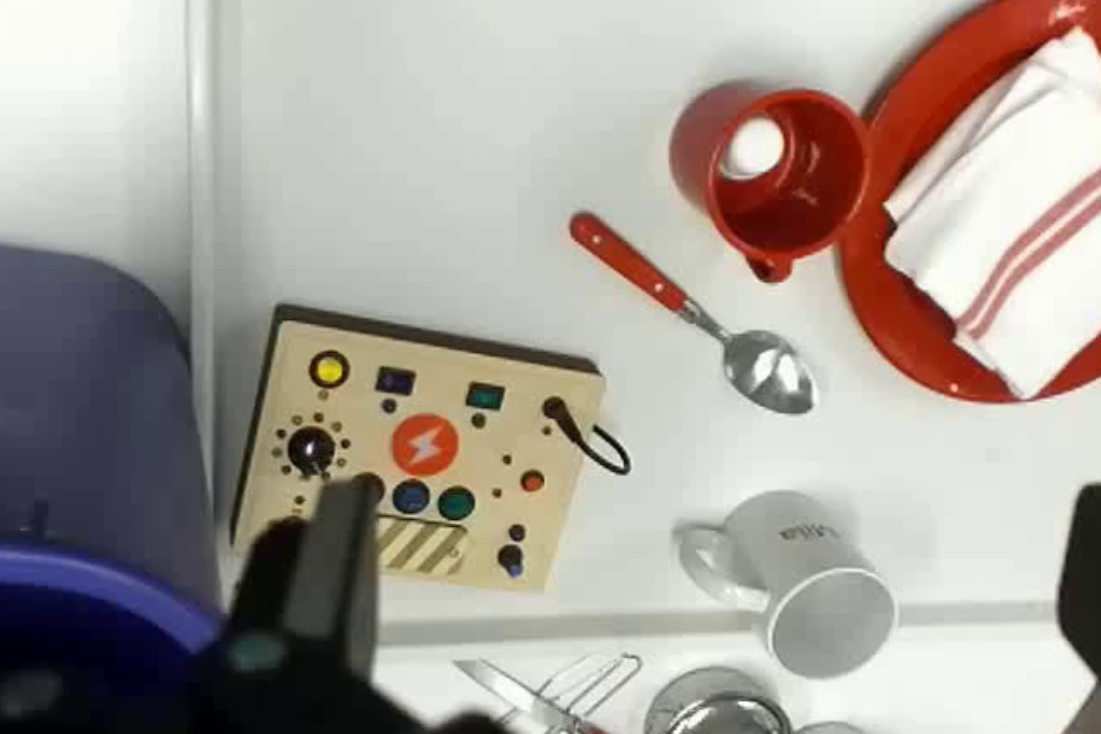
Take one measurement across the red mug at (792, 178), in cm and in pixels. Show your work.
Actual size ≈ 10.5 cm
Edge pixels: (714, 88), (838, 231)
Size in pixels = √((838 - 714)² + (231 - 88)²) = 189 px
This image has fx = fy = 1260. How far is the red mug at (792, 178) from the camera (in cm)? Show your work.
Distance = focal length · actual size / size in pixels = 1260 · 10.5 / 189 = 70.0 cm
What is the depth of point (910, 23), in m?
0.724
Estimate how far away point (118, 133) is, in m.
0.710
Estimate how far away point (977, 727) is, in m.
0.941
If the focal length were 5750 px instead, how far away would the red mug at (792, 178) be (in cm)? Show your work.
Distance = focal length · actual size / size in pixels = 5750 · 10.5 / 189 = 319.4 cm
